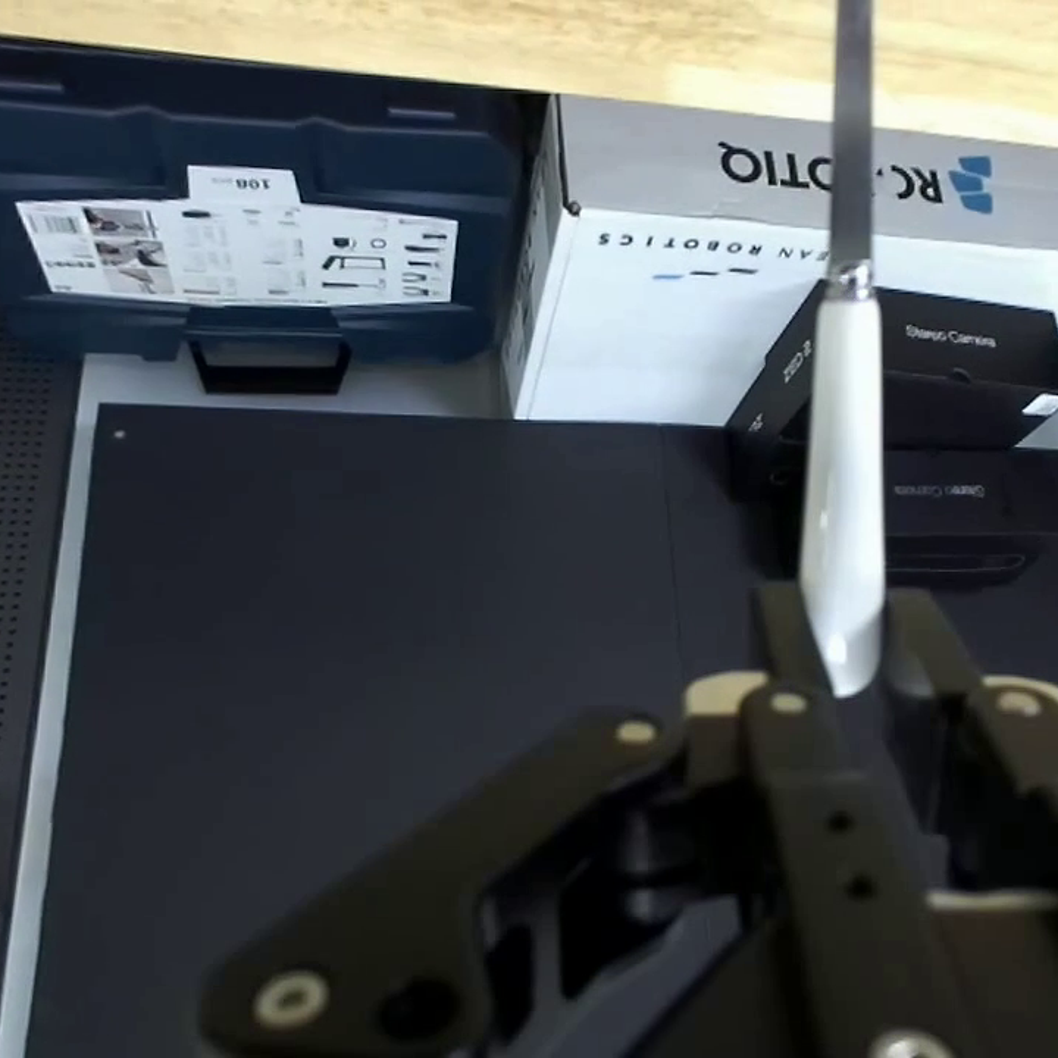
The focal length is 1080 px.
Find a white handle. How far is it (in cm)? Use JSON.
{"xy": [841, 553], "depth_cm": 15.9}
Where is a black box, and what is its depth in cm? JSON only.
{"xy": [977, 372], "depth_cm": 77.9}
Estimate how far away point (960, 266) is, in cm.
76.8
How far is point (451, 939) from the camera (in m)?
0.090
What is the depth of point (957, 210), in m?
0.755
